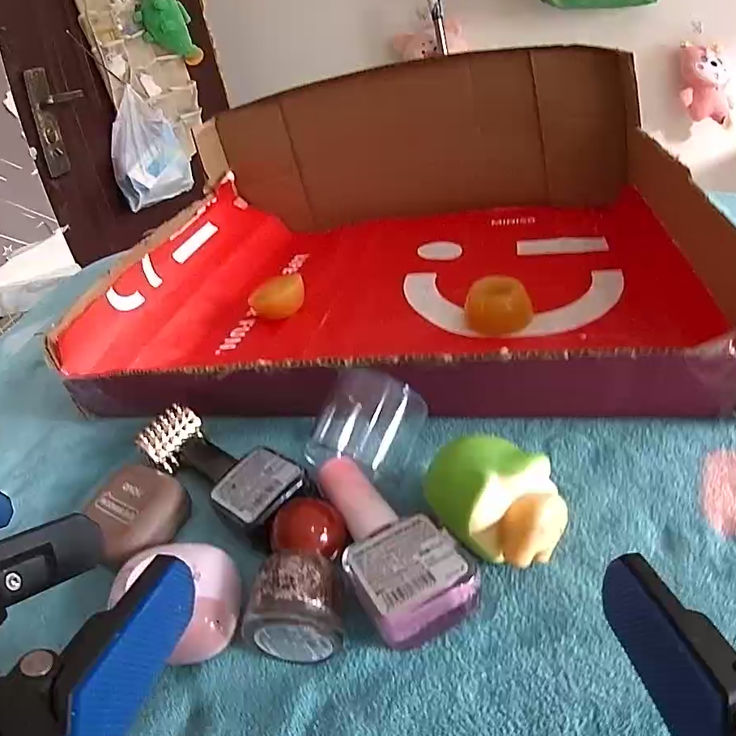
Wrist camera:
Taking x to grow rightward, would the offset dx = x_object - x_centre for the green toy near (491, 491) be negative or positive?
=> Positive
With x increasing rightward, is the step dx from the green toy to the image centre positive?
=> No
